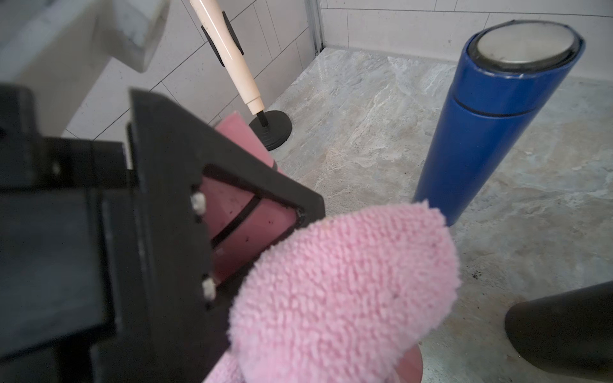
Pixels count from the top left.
**How much farther from the viewer is the spot at pixel (386, 30) than the pink cloth at pixel (344, 292)?
A. 81.9 cm B. 149.8 cm C. 44.8 cm**
C

**please estimate depth for the spot at pixel (503, 40)
A. 15.2 cm B. 23.4 cm C. 36.0 cm D. 55.5 cm**
A

**what depth is the spot at pixel (193, 178) at
A. 6.0 cm B. 3.0 cm C. 0.7 cm D. 1.5 cm**
A

**Quick one: depth of the spot at pixel (311, 39)?
A. 101.6 cm B. 66.7 cm**
B

